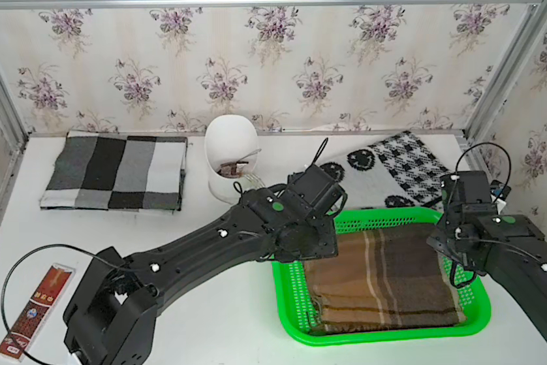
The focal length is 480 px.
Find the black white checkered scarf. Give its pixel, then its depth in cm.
(93, 171), 112.2 cm
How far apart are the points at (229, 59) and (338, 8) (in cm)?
26.7
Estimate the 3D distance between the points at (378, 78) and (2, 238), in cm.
94.5
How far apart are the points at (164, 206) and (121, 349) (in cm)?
58.2
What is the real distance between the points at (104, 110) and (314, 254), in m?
0.70
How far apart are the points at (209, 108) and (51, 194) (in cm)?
43.4
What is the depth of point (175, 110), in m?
1.23
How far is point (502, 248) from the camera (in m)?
0.57
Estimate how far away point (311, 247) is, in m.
0.74
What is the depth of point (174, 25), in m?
1.05
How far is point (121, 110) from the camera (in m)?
1.21
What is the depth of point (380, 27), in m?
1.07
